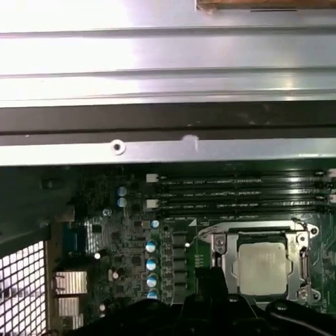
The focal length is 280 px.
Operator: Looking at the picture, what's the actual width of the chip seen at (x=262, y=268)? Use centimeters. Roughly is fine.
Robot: Around 4 centimeters, I'd say.
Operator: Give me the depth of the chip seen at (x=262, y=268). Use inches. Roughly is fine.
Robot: Approximately 9 inches.
